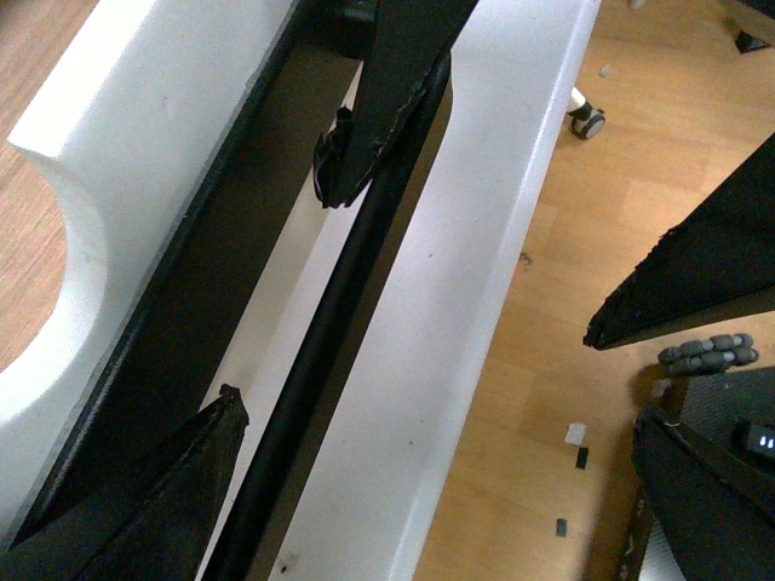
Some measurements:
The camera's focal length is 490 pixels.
Work out how far the gripper fingertips are from the drawer seen at <158, 132>.
=> 7.0 centimetres.
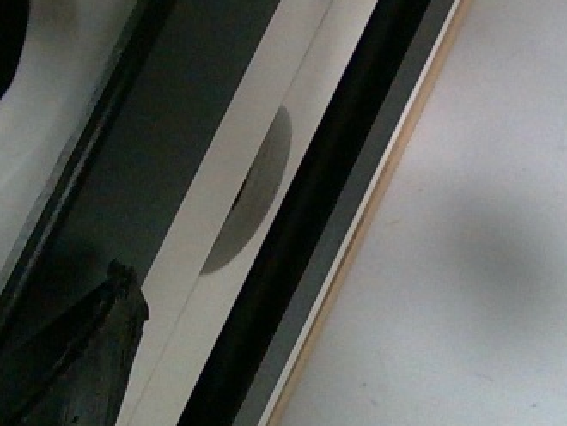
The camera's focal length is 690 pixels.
Work out how far the gripper fingertips are from the handle seen at <377, 74>.
=> 3.1 centimetres.
